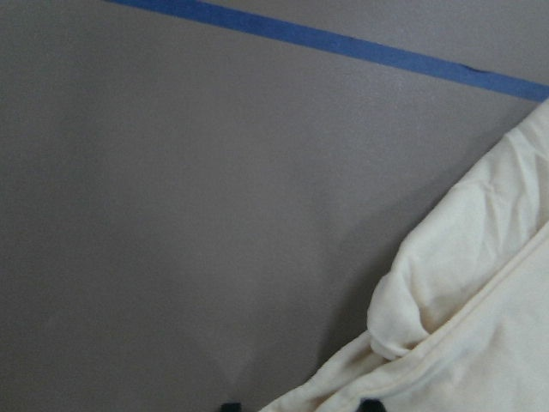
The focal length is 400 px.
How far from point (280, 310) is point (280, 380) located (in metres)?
0.026

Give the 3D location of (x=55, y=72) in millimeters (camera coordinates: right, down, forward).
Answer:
(-88, -54, 160)

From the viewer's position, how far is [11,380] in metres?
0.139

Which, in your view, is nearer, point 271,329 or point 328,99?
point 271,329

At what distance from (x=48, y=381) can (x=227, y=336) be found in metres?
0.064

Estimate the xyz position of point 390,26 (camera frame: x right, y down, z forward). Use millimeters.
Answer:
(55, -86, 189)

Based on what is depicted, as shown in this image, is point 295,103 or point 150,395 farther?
point 295,103

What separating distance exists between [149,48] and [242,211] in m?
0.080

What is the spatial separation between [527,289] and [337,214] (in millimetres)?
87

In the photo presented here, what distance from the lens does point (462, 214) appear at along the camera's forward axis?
0.557 feet

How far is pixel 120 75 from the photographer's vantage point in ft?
0.538

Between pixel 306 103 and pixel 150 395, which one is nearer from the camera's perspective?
pixel 150 395

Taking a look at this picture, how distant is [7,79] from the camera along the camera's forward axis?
0.156 meters

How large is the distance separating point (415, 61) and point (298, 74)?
0.057 meters

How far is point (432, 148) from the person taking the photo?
0.590ft

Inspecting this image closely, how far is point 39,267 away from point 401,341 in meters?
0.138

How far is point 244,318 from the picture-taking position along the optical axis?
0.509 feet

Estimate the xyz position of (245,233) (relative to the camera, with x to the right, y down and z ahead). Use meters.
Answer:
(-0.012, 0.010, 0.161)

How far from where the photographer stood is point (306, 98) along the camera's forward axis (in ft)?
0.577

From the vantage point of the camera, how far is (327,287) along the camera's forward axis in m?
0.162

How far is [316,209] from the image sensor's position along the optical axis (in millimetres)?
167
